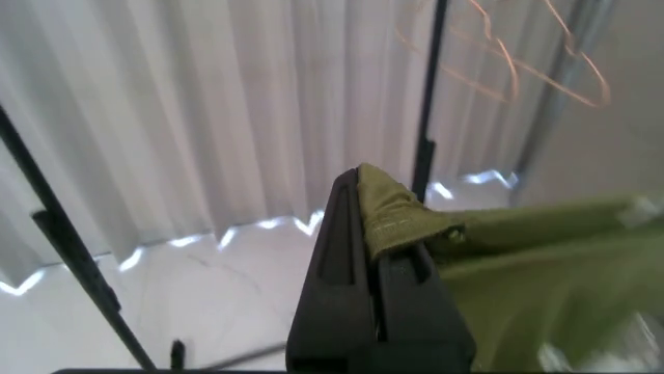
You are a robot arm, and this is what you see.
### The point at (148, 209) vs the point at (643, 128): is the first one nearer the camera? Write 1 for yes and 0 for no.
0

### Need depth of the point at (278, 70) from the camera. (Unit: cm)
124

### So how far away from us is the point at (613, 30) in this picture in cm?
122

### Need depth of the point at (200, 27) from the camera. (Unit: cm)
110

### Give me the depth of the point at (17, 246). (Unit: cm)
129

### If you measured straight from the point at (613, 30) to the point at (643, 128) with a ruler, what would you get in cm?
38

